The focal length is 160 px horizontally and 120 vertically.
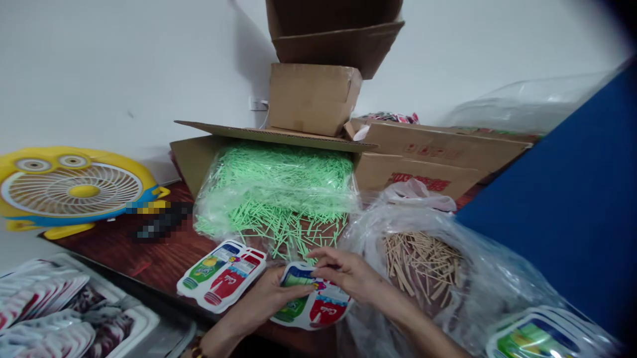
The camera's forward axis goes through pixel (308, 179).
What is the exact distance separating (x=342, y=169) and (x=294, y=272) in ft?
1.489

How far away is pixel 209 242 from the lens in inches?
16.92

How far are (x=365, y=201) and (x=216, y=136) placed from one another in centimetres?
58.3

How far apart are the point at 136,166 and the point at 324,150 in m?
0.601

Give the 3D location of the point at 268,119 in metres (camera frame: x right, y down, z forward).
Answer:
(-0.253, -0.502, 0.978)

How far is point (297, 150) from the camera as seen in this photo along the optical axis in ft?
2.142

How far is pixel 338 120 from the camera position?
813mm

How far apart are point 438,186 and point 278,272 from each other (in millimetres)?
743

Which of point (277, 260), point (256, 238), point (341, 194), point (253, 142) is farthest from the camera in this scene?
point (253, 142)

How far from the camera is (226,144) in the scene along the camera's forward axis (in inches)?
22.63

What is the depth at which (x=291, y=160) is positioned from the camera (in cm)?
59.5

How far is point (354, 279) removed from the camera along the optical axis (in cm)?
21.5

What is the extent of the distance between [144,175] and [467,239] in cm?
94.9

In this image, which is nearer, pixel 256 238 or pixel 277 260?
pixel 277 260

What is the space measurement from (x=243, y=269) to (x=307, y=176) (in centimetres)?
38.3

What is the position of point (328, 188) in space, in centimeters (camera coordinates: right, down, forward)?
(7.1, 4.0, 56.1)

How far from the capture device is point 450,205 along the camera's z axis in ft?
1.728

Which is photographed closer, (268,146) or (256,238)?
(256,238)

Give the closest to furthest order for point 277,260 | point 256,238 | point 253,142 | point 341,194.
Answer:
1. point 277,260
2. point 256,238
3. point 341,194
4. point 253,142

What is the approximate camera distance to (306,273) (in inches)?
10.13

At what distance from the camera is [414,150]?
57.9cm

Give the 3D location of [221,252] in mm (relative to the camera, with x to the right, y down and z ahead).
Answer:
(-216, 240, 387)

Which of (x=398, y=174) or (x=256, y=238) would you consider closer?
(x=256, y=238)
